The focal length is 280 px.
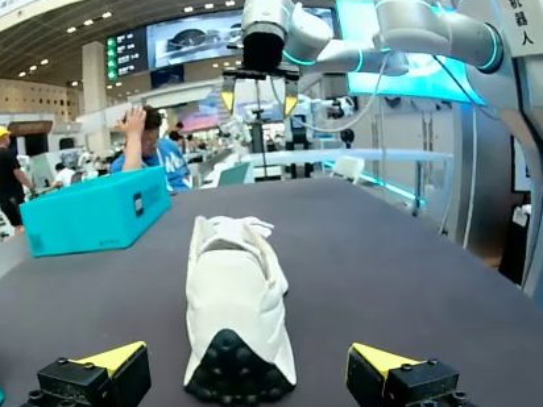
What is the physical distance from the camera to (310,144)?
3.413m

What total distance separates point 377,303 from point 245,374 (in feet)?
0.659

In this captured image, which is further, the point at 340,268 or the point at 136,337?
the point at 340,268

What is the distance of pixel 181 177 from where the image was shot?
1.504 meters

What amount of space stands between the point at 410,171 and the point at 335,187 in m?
3.143

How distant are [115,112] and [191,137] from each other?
220.9 centimetres

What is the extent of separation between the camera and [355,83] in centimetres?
148.9

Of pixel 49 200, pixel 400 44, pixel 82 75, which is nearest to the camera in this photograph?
pixel 400 44

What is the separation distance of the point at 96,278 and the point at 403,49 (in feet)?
2.337

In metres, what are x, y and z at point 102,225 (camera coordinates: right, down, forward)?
(-0.353, 0.037, 0.506)

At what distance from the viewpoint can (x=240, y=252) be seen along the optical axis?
173 mm

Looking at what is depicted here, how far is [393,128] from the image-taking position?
13.838ft

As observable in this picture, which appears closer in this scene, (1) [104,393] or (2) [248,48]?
(1) [104,393]

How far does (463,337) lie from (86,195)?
2.173 ft

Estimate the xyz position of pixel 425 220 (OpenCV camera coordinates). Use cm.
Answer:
(171.8, 13.8, 278.3)

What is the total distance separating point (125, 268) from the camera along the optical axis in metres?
0.430

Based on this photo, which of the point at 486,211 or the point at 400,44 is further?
the point at 486,211

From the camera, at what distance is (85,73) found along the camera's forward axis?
540.2 cm

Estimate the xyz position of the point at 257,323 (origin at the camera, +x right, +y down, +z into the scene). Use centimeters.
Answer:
(-0.8, 7.7, 16.8)

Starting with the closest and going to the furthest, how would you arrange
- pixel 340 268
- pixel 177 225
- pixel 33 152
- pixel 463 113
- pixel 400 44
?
pixel 340 268 → pixel 400 44 → pixel 177 225 → pixel 463 113 → pixel 33 152

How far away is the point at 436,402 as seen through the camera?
0.163ft

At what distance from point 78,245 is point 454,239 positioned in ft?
7.313

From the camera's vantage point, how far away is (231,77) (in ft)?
1.499
